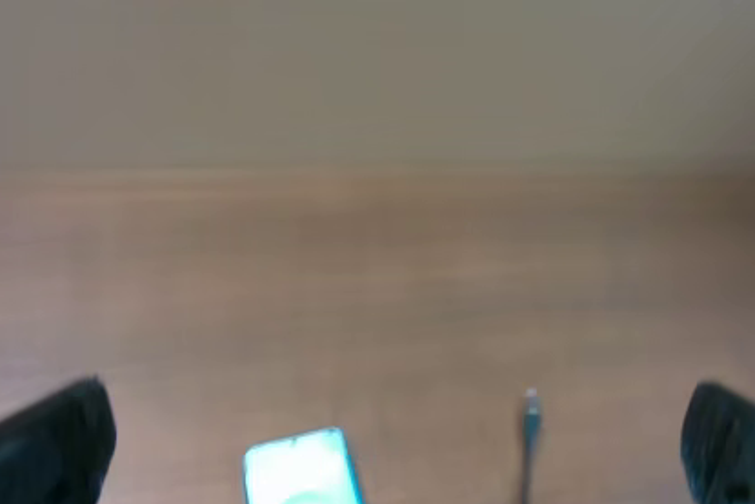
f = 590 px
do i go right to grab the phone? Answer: No.
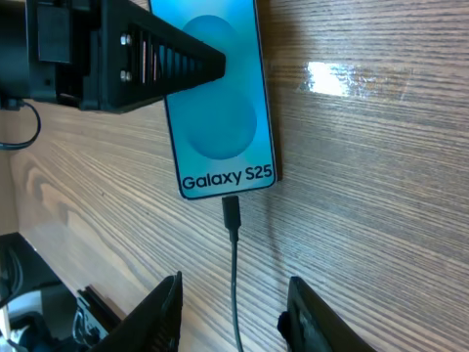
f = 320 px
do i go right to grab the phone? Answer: No.
